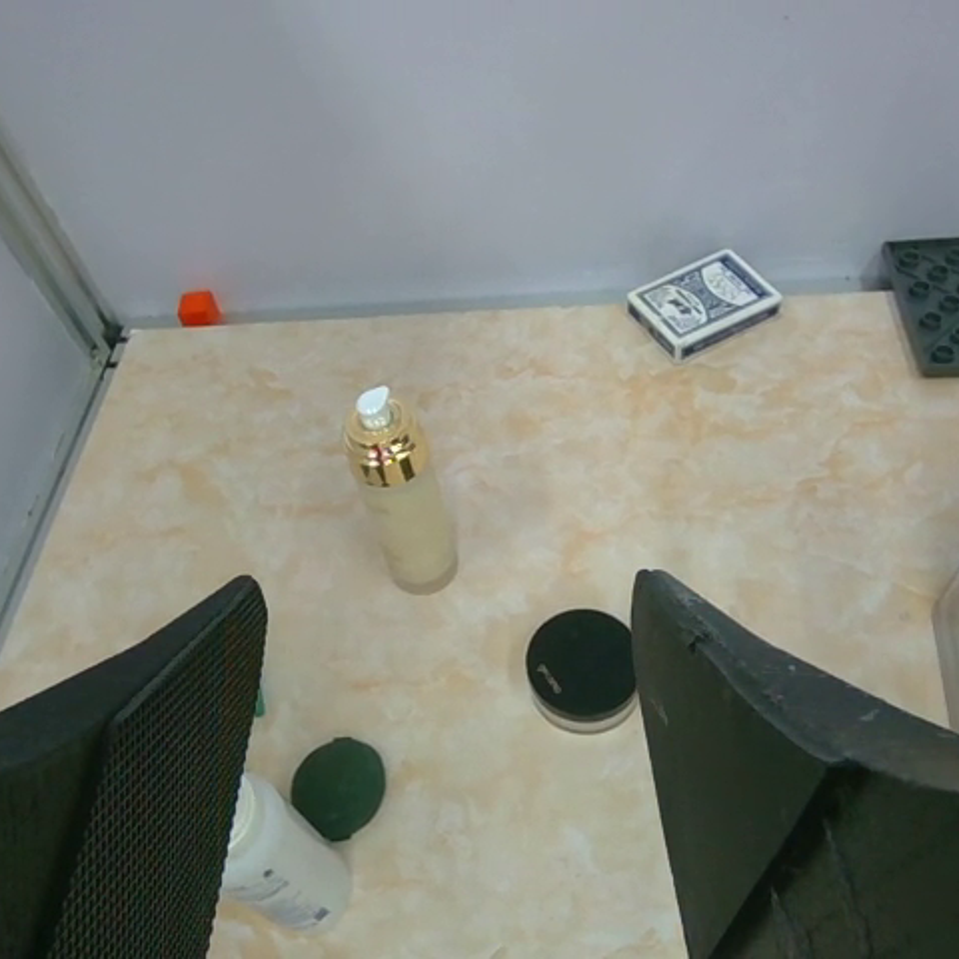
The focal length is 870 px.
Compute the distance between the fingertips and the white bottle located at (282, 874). Around 0.254 metres
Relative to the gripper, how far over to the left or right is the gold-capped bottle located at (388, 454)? Left by 0.030 metres
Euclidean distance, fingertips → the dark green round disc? Around 0.349 metres
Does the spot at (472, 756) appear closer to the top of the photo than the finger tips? No
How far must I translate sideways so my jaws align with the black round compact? Right by 0.074 metres
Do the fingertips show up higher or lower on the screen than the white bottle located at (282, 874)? Higher
